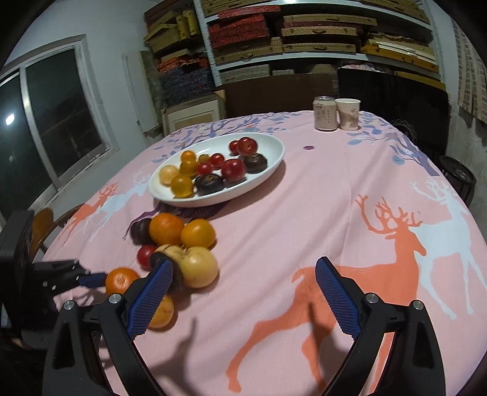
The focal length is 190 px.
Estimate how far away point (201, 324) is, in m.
0.141
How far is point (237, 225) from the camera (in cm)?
23.3
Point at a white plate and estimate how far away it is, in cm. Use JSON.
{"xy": [271, 147], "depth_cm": 34.7}
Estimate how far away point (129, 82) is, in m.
1.115
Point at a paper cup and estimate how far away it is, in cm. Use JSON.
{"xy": [349, 107], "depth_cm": 38.0}
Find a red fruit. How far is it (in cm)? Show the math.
Pixel: (234, 169)
Opposite edges: (221, 172), (245, 169)
Size in pixels = sqrt((245 - 221)^2 + (172 - 169)^2) = 24 px
Real size ≈ 3.7 cm
Depth = focal length * real size / size in pixels = 190 * 3.7 / 24 = 29.3 cm
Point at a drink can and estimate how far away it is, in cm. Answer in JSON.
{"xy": [323, 105], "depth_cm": 39.7}
